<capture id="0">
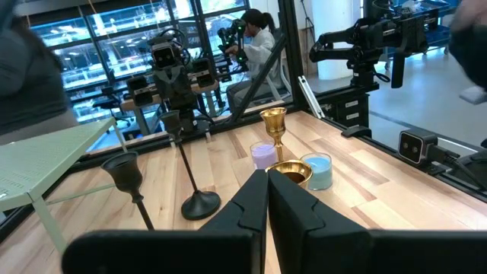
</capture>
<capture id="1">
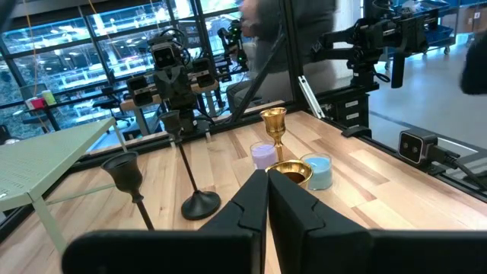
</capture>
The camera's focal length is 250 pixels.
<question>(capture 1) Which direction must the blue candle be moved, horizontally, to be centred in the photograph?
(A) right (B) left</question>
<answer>B</answer>
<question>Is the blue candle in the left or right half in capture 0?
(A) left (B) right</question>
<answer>B</answer>
